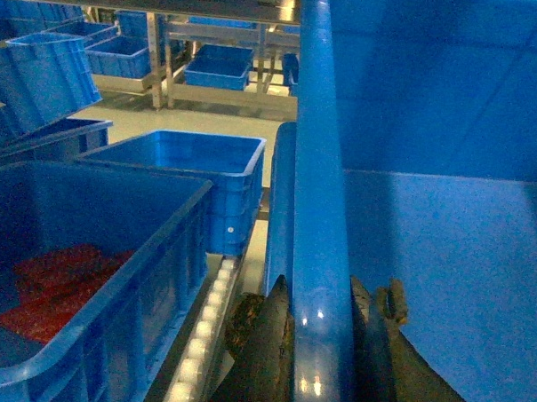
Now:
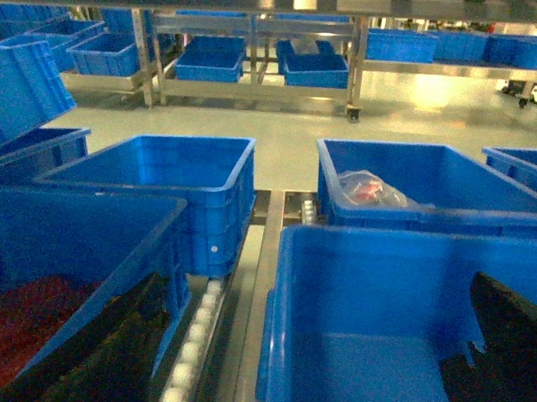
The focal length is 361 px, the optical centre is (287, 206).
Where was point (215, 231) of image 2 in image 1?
[233, 213]
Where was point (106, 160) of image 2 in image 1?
[130, 148]
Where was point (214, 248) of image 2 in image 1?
[231, 229]
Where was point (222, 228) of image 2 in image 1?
[239, 210]
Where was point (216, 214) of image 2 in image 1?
[235, 197]
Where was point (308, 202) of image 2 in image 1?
hidden
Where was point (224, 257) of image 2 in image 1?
[238, 238]
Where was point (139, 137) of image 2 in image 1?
[157, 131]
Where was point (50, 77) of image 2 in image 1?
[82, 71]
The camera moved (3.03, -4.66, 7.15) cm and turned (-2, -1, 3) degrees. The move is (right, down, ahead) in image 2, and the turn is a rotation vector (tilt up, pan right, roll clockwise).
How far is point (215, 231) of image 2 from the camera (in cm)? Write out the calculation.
In image 1: (233, 213)
Lens distortion: small
With the camera's turn undone = (233, 213) rotated by (2, 1, -3) degrees = (240, 203)
Shift in y = 203 − 231 = -28 px
Pixels from centre = 203 − 206 = -3 px
Depth = (focal length × move down − pixels from centre × move ahead) ÷ shift = (361 × (-4.66) − (-3) × 7.15) ÷ (-28) = (-1682.26 − (-21.45)) ÷ (-28) = -1660.81 ÷ (-28) = 59.3 cm
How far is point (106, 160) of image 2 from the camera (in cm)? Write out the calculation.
In image 1: (130, 148)
Lens distortion: small
With the camera's turn undone = (130, 148) rotated by (2, 1, -3) degrees = (133, 144)
Shift in x = 133 − 106 = 27 px
Pixels from centre = 133 − 287 = -154 px
Depth = (focal length × move right − pixels from centre × move ahead) ÷ shift = (361 × 3.03 − (-154) × 7.15) ÷ 27 = (1093.83 − (-1101.1)) ÷ 27 = 2194.93 ÷ 27 = 81.3 cm
